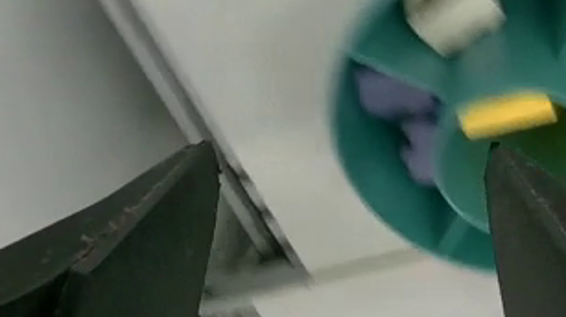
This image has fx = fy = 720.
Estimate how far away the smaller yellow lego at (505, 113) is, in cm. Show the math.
Actual size ≈ 3.2 cm
Edge pixels: (459, 123), (553, 104)
Apparent size = √((553 - 459)² + (123 - 104)²) = 96 px
Distance from the camera = focal length · actual size / apparent size = 720 · 3.2 / 96 = 24.0 cm
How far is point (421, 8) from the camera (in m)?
0.287
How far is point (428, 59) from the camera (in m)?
0.287
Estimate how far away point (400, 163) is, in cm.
33.0
